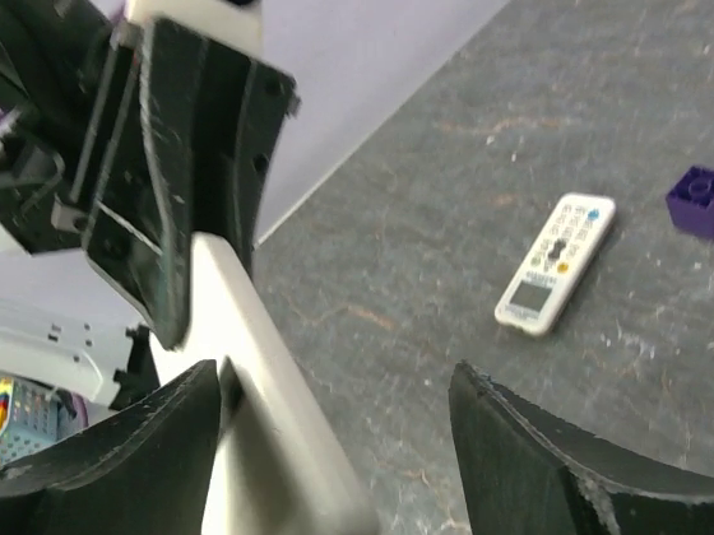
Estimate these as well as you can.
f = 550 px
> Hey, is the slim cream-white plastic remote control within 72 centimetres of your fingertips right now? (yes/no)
yes
